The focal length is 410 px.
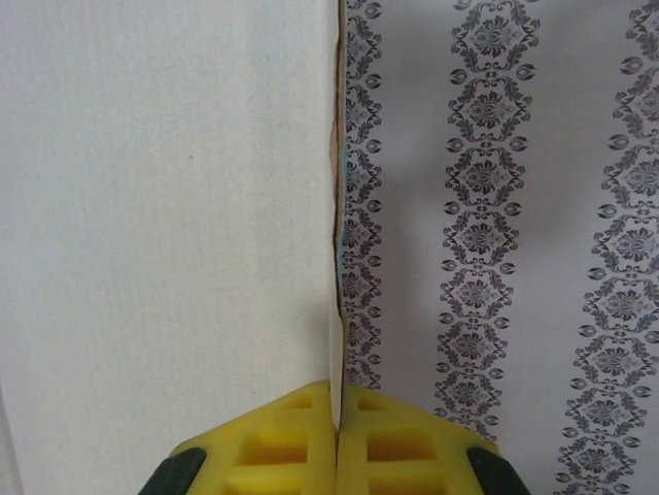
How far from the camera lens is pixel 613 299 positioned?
378mm

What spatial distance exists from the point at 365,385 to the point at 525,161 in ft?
0.982

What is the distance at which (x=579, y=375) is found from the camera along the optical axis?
0.408 meters

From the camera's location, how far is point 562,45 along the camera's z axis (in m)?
0.333

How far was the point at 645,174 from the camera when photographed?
34.3 centimetres

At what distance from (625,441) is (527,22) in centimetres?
41.9

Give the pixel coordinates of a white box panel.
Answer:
(165, 205)

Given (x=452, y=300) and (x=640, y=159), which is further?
(x=452, y=300)

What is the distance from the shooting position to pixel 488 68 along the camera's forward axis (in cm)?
35.2

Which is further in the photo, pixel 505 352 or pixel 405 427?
pixel 505 352

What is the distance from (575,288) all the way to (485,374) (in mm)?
129

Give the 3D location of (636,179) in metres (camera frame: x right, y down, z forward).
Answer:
(0.265, -0.062, 0.345)

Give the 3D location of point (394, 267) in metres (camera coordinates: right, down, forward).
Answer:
(0.069, 0.017, 0.429)

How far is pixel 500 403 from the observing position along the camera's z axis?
44.1 cm

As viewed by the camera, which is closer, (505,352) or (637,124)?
(637,124)

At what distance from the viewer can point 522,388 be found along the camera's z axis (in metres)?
0.428

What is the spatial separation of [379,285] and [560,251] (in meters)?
0.178

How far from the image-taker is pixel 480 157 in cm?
37.5
